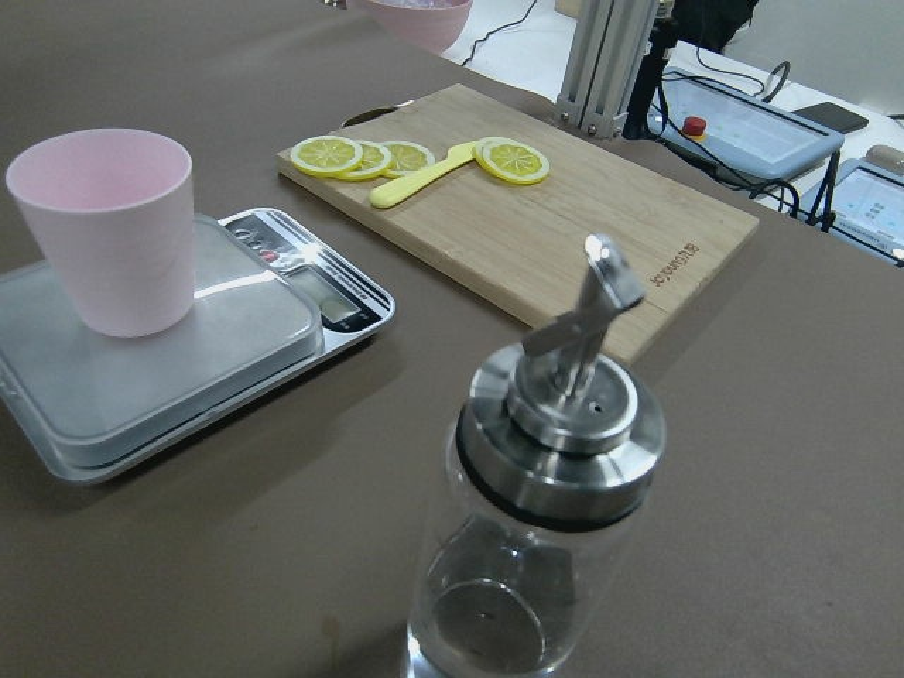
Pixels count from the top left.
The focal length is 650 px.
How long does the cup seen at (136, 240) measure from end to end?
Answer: 100 mm
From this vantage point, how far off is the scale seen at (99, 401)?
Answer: 306 mm
